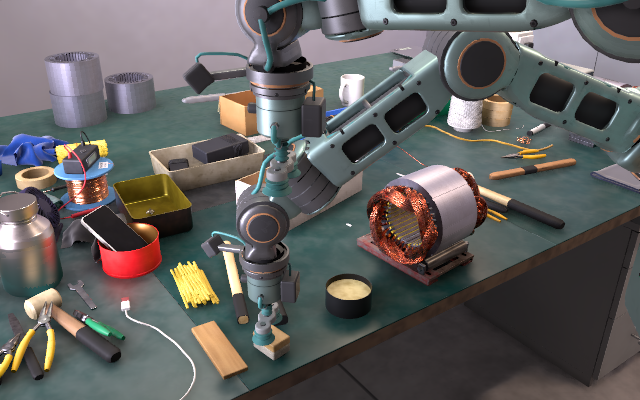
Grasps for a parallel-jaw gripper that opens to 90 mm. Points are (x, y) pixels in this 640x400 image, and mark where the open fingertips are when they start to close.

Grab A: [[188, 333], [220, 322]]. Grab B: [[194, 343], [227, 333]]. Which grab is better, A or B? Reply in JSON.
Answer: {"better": "B", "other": "off_balance"}

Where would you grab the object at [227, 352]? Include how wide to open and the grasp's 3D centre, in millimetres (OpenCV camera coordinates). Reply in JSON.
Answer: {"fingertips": [[199, 356], [236, 342]], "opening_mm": 62, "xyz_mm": [-158, 232, 936]}

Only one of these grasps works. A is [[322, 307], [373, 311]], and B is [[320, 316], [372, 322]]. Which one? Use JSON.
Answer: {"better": "A", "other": "slips"}

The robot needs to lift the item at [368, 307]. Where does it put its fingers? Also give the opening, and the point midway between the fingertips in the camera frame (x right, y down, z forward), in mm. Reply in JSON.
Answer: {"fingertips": [[322, 309], [375, 311]], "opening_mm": 89, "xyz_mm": [48, 186, 1015]}

